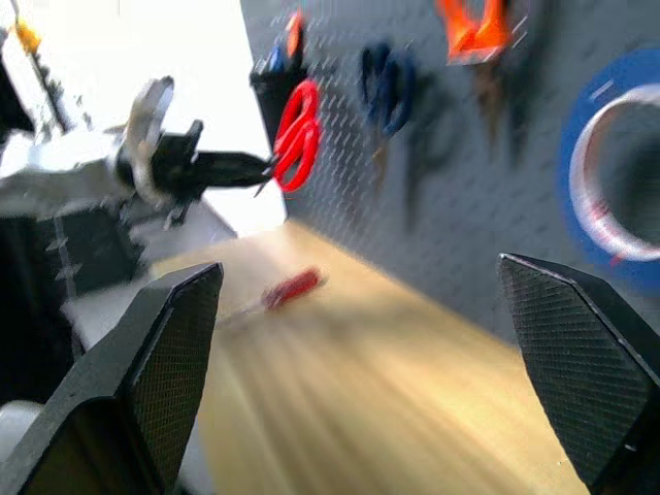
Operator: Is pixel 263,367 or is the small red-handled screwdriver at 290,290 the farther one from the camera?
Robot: Between pixel 263,367 and the small red-handled screwdriver at 290,290, the object deeper in the scene is the small red-handled screwdriver at 290,290.
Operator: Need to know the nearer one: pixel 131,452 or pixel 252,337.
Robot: Comparing pixel 131,452 and pixel 252,337, the smaller distance from the camera belongs to pixel 131,452.
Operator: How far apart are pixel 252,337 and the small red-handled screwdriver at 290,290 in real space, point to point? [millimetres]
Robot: The Euclidean distance from pixel 252,337 to the small red-handled screwdriver at 290,290 measures 96 millimeters.
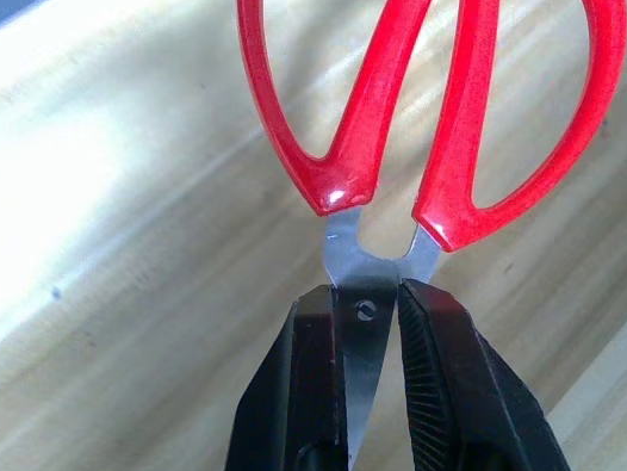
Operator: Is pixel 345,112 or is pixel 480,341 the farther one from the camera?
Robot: Between pixel 345,112 and pixel 480,341, the object deeper in the scene is pixel 345,112.
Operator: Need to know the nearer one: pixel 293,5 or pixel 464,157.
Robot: Comparing pixel 293,5 and pixel 464,157, the smaller distance from the camera belongs to pixel 464,157.
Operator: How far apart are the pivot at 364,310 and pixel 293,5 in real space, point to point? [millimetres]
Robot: The Euclidean distance from the pivot at 364,310 to pixel 293,5 measures 143 millimeters.
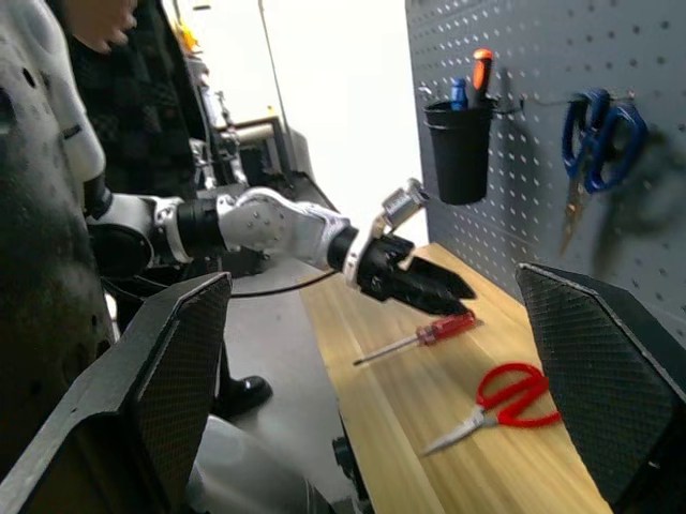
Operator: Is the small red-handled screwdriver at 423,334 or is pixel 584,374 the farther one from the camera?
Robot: Between the small red-handled screwdriver at 423,334 and pixel 584,374, the object deeper in the scene is the small red-handled screwdriver at 423,334.
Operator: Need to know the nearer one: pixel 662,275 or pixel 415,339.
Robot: Comparing pixel 662,275 and pixel 415,339, the smaller distance from the camera belongs to pixel 662,275.
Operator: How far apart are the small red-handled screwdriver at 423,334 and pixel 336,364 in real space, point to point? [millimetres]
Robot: The Euclidean distance from the small red-handled screwdriver at 423,334 to pixel 336,364 measures 123 millimeters.
